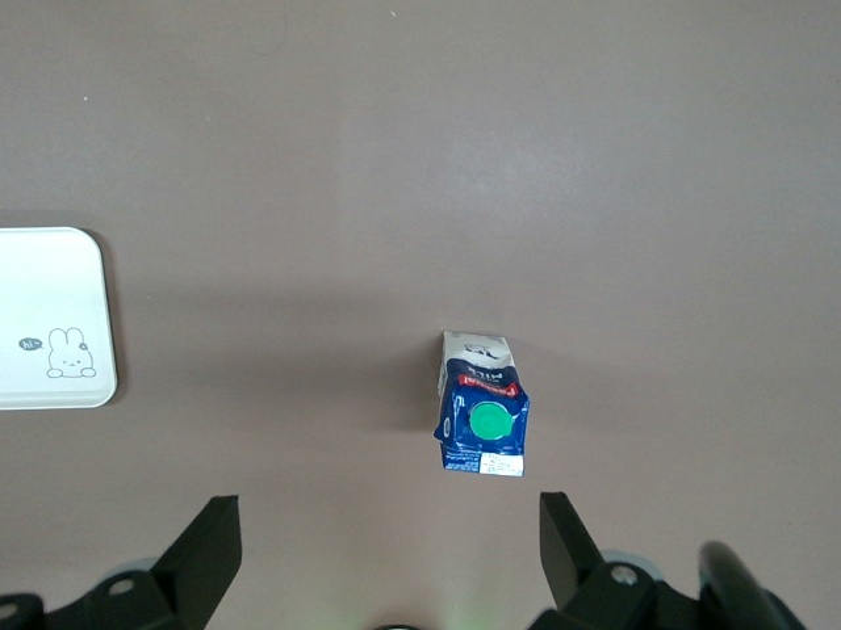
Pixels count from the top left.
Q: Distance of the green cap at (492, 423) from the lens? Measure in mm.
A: 429 mm
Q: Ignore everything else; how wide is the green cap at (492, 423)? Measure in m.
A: 0.036 m
